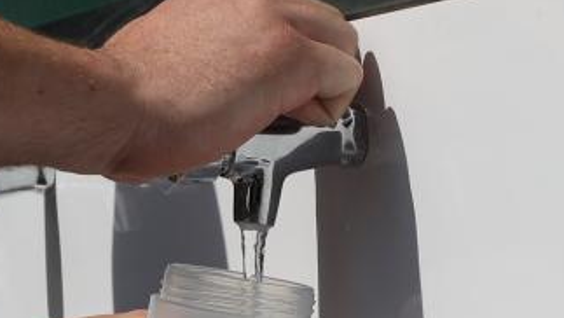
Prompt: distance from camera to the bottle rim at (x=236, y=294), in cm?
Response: 91.8

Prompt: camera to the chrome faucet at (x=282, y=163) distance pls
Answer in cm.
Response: 98.3

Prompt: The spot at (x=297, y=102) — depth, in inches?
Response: 37.4

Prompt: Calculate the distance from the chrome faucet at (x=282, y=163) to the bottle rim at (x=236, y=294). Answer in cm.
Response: 8.7

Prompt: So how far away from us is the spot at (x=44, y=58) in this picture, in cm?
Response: 91.0

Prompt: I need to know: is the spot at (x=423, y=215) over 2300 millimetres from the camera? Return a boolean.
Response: False

